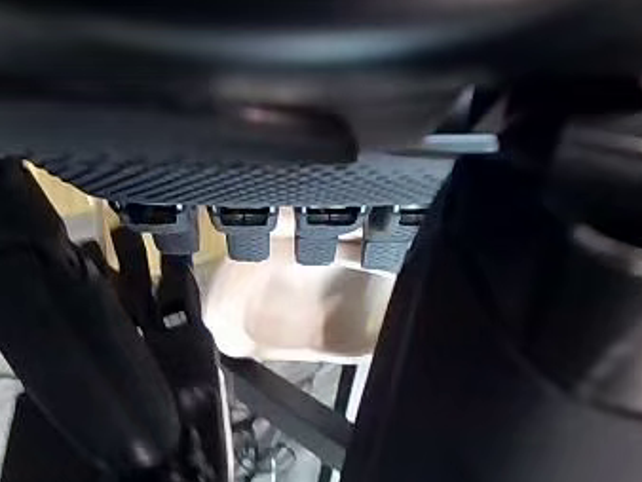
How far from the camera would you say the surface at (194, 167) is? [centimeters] It's roughly 7 cm from the lens.
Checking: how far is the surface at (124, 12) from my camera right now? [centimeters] 4 cm or so.
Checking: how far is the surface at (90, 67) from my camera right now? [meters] About 0.04 m.
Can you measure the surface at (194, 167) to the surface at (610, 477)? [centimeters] Estimated: 5 cm.
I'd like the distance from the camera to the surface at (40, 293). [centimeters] 14 cm from the camera.
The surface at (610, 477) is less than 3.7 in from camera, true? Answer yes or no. Yes
